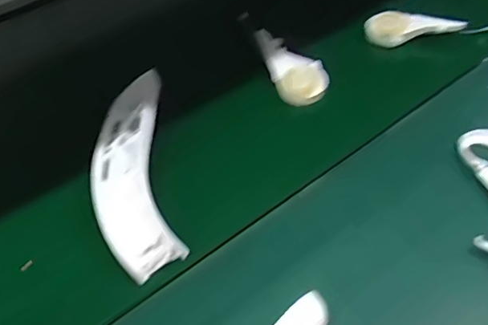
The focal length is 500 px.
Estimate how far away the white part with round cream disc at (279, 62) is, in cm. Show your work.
Endpoints: (246, 12), (298, 106)
True size ≈ 10.7 cm
Apparent size = sqrt((298 - 246)^2 + (106 - 12)^2) = 107 px
Depth = focal length * true size / apparent size = 500 * 10.7 / 107 = 50.0 cm
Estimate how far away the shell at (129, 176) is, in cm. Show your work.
Endpoints: (118, 95), (149, 279)
True size ≈ 15.3 cm
Apparent size = sqrt((149 - 118)^2 + (279 - 95)^2) = 187 px
Depth = focal length * true size / apparent size = 500 * 15.3 / 187 = 40.9 cm
